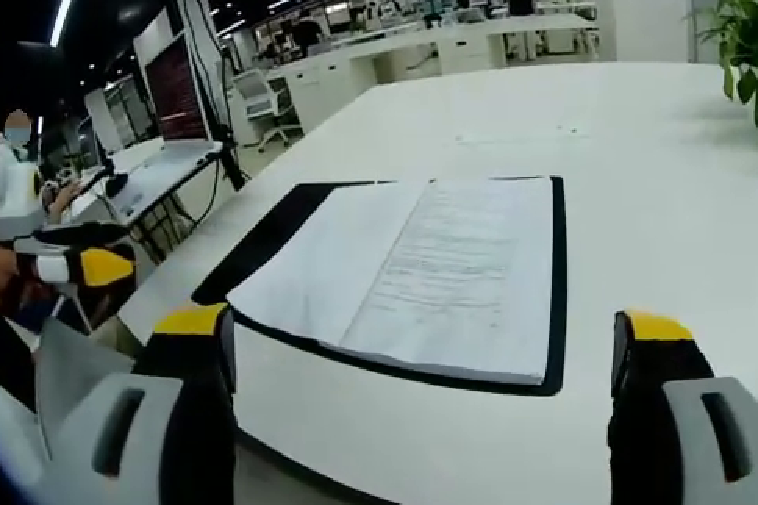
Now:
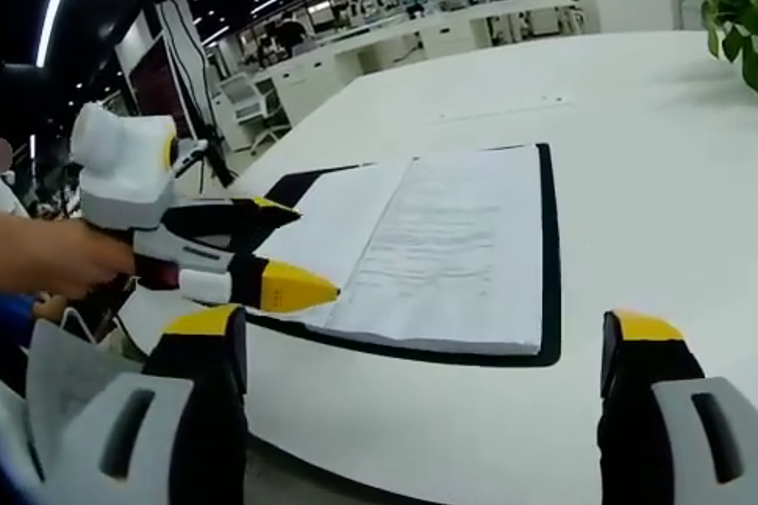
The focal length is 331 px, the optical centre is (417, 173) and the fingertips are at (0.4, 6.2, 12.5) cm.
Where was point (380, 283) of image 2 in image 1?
[394, 307]
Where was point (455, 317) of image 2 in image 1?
[466, 346]
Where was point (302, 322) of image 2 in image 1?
[315, 339]
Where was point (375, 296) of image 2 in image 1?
[389, 319]
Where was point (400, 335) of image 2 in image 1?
[412, 359]
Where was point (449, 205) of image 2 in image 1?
[464, 234]
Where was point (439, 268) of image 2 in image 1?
[453, 296]
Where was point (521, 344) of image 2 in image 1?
[526, 375]
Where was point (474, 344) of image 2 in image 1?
[482, 372]
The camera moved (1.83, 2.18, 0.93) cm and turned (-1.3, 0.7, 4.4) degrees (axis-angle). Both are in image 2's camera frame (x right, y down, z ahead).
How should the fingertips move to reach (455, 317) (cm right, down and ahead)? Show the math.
In image 1: (466, 346)
Lens distortion: too large to triangulate
Depth ≈ 24.2 cm
Right of the camera ≈ 3.0 cm
Down from the camera ≈ 11.4 cm
Offset = (right, down, depth) − fingertips = (3.0, 11.4, 24.2) − (0.4, 6.2, 12.5) = (2.6, 5.2, 11.7) cm
Is that point where the fingertips would close? no
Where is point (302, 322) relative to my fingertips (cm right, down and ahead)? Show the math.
In image 1: (315, 339)
Lens distortion: too large to triangulate
Depth ≈ 27.9 cm
Right of the camera ≈ -11.0 cm
Down from the camera ≈ 14.3 cm
Offset = (right, down, depth) − fingertips = (-11.0, 14.3, 27.9) − (0.4, 6.2, 12.5) = (-11.4, 8.1, 15.4) cm
Is that point where the fingertips would close? no
